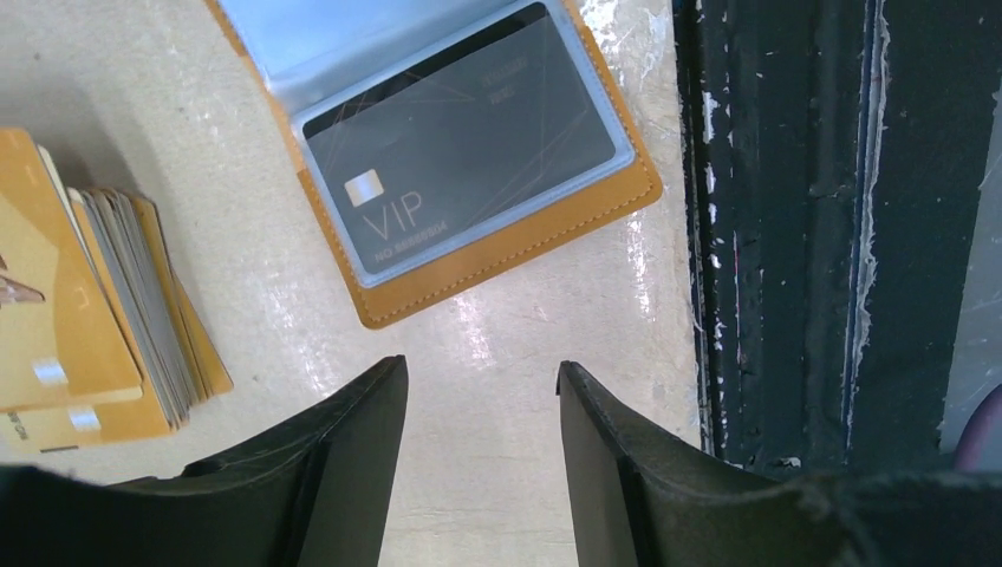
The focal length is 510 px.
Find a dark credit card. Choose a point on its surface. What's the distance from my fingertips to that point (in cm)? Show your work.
Where the fingertips would meet: pixel (481, 371), depth ≈ 14.8 cm
Dark credit card: pixel (470, 132), depth ≈ 15.6 cm
Ahead = object depth − fingertip depth = 15.6 − 14.8 = 0.8 cm
Right of the fingertips ≈ -0.4 cm
Down from the fingertips ≈ -7.2 cm
Straight-line distance = √(ahead² + right² + down²) = √(0.8² + (-0.4)² + (-7.2)²) = 7.3 cm
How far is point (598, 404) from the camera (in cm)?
10.5
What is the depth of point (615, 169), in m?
0.153
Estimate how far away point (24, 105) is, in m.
0.163
